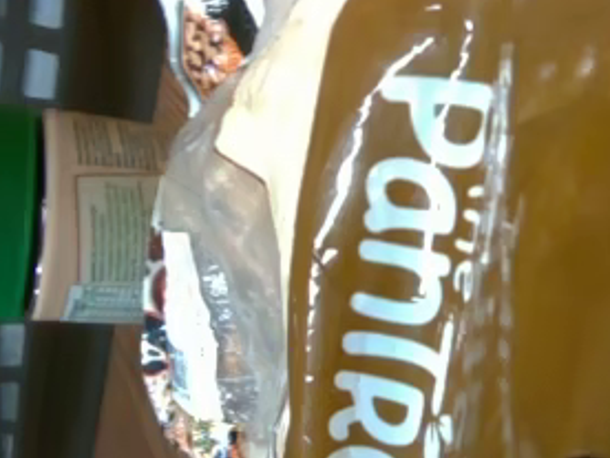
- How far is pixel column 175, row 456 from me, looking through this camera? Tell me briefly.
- Depth: 27.8 centimeters.
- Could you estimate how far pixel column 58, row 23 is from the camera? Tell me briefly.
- 33.0 centimeters or so.
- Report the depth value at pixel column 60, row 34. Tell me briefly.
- 33.1 centimeters, roughly.
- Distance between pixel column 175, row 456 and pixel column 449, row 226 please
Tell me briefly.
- 22.4 centimeters
